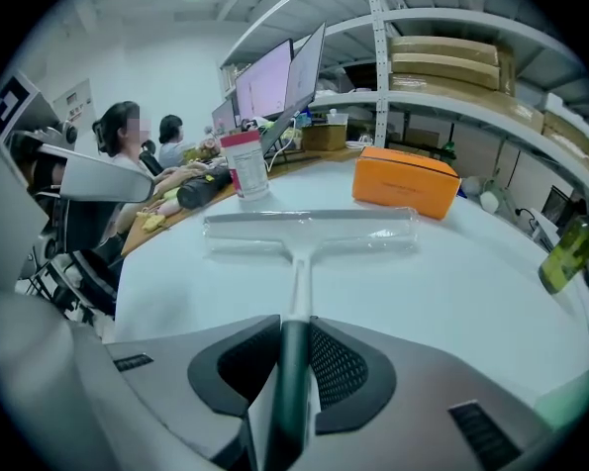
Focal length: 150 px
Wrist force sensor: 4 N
Question: Find the depth of the spot at pixel (162, 211). In inches, please.
Answer: Approximately 10.0 inches.

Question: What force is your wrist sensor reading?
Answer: 4 N

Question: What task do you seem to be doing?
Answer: Handling a squeegee at a white table

Question: How far is the squeegee at (299, 234) from me, looking through this camera? In inches, please.
Answer: Approximately 6.4 inches.

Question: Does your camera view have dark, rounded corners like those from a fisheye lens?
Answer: Yes, dark rounded corners

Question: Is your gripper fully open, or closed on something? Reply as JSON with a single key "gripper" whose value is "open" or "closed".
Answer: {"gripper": "closed"}

Question: Determine the distance from the squeegee at (299, 234) to the spot at pixel (319, 261). In inches, please.
Answer: Approximately 1.5 inches.

